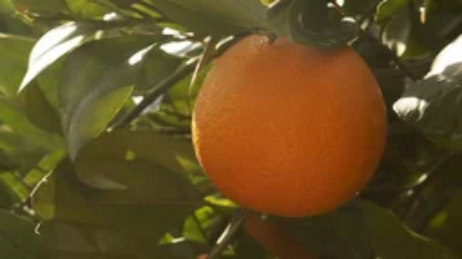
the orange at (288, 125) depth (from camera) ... 56.0 centimeters
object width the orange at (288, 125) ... 7.6 centimeters
